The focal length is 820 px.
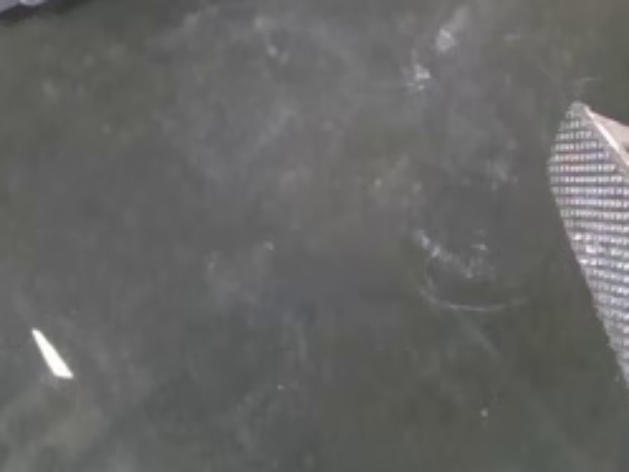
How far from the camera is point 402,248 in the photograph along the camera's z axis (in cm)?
28.0

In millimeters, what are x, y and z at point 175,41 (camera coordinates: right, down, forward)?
(-53, -75, 308)

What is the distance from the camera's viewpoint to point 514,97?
28.8cm

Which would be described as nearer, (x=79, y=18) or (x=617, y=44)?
(x=617, y=44)

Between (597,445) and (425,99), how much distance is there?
12.1 centimetres

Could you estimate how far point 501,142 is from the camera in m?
0.285

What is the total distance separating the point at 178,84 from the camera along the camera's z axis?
0.304 m

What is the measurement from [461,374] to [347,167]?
77 mm

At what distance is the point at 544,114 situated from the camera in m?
0.285

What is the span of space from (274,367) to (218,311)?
2.7 cm

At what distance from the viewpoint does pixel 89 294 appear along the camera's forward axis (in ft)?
0.949

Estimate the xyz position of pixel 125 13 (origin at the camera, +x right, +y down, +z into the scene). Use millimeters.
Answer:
(-75, -88, 314)

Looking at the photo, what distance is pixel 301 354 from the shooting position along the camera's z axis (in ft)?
0.906

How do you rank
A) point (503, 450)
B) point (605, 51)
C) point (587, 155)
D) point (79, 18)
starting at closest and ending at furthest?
point (587, 155)
point (503, 450)
point (605, 51)
point (79, 18)

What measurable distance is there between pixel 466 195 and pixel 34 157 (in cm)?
15.9

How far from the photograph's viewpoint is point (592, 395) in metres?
0.263

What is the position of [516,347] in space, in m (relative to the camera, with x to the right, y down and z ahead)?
(0.061, 0.034, 0.269)

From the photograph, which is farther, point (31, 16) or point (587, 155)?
point (31, 16)

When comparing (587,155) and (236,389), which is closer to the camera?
(587,155)

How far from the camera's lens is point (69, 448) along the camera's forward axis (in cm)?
27.8

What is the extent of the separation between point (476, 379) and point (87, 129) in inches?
6.44

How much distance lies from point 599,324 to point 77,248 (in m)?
0.176

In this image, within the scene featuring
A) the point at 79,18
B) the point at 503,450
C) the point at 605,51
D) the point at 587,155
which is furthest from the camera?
the point at 79,18
